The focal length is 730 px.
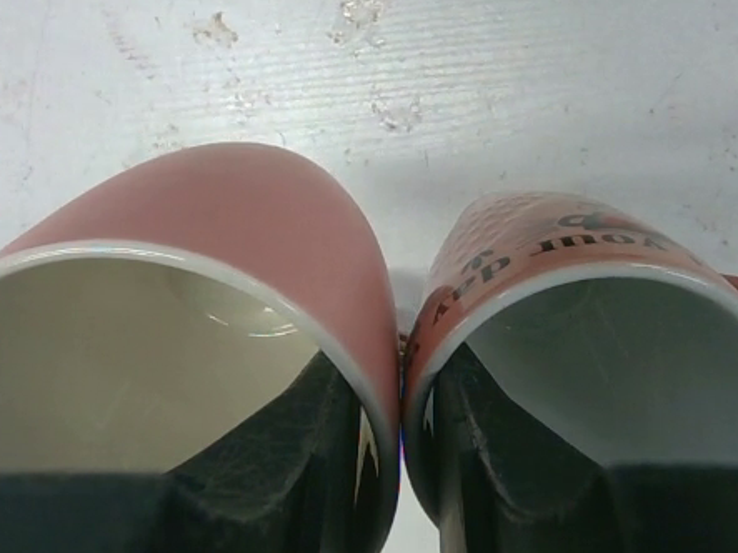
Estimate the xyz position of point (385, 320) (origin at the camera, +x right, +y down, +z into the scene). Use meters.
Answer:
(0.004, 0.009, 0.147)

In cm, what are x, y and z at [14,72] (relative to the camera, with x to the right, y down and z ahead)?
(-17.4, -10.1, 36.2)

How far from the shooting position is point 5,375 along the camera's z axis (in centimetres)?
14.0

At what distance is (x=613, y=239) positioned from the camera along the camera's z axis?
0.135 m

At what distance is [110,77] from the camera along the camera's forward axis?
1.158ft

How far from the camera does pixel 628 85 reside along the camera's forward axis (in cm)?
31.1

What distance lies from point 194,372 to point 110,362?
23mm

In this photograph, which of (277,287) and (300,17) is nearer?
(277,287)

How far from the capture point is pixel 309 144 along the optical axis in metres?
0.342

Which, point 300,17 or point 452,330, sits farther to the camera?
point 300,17

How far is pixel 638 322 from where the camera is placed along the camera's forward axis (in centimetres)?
17.8

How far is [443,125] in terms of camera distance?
32.9cm

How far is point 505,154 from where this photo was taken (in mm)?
327

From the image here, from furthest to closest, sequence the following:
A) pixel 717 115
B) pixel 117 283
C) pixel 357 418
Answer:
pixel 717 115 > pixel 117 283 > pixel 357 418

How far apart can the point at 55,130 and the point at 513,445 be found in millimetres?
339

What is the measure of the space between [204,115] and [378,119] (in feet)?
0.278

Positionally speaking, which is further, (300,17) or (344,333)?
(300,17)

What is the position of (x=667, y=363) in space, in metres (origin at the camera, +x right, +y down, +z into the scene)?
(0.070, 0.021, 0.167)

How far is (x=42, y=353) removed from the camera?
0.496 ft

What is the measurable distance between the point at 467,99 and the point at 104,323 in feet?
0.684

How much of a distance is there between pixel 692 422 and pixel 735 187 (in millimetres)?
196

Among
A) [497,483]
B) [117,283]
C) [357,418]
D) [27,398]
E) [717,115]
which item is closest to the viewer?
[497,483]

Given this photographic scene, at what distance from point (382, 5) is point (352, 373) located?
251 millimetres
